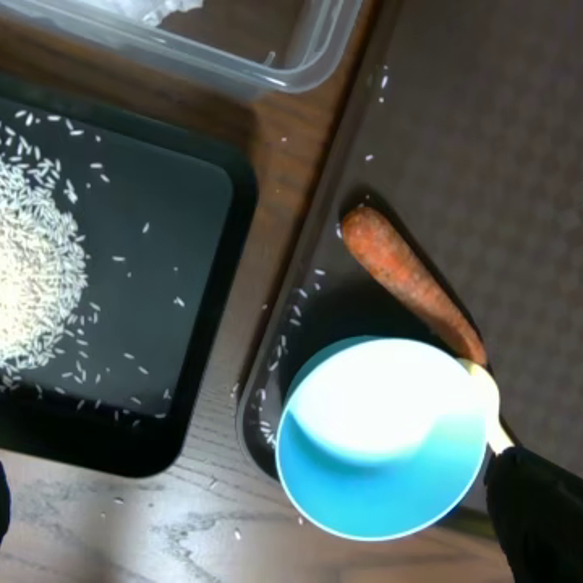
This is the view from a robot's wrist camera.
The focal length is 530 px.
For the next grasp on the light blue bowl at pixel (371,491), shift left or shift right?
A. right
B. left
A
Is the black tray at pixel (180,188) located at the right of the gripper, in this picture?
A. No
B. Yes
A
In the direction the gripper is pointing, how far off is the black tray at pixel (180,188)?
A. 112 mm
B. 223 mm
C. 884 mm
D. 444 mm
B
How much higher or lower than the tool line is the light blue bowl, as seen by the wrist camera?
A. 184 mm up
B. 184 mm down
B
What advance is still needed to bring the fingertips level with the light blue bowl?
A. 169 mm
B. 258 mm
A
